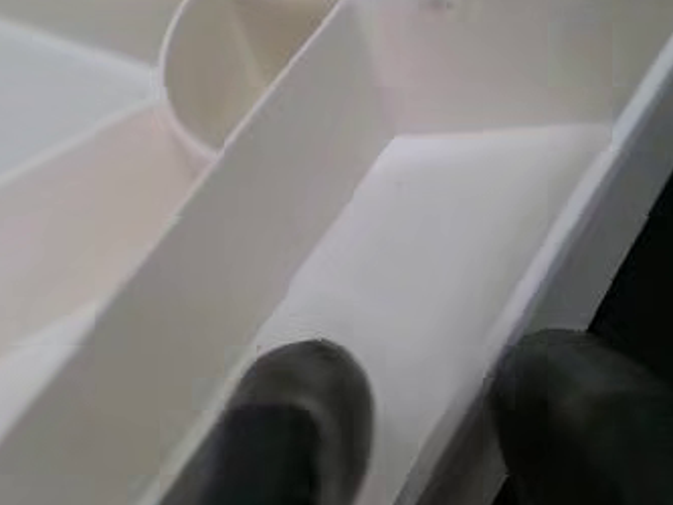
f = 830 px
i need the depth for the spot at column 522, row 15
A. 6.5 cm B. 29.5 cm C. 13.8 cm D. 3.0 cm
C
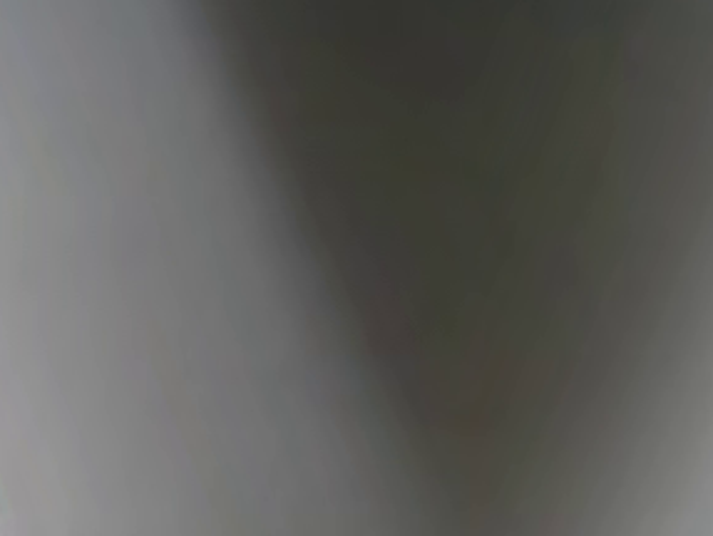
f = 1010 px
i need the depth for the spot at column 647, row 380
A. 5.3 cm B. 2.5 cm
A
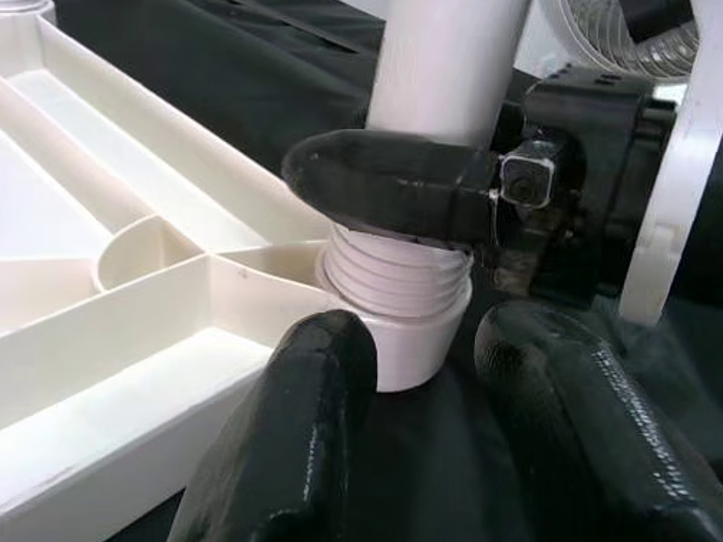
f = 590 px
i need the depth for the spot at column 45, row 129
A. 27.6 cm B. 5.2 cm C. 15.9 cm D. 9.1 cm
A
